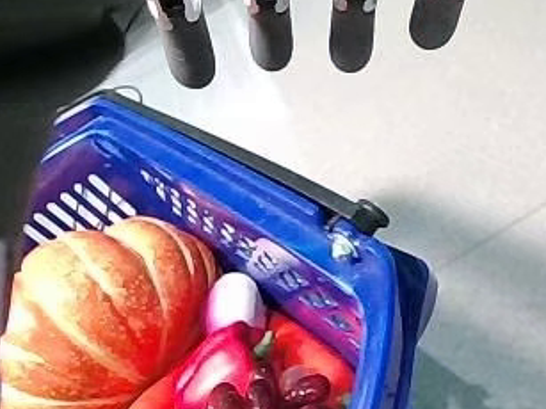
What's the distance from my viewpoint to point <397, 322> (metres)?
0.240 metres
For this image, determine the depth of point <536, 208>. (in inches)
29.8 inches
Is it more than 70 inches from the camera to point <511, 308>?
no
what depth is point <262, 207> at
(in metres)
0.318 metres
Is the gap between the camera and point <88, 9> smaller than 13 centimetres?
yes
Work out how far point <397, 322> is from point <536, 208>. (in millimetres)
602 millimetres
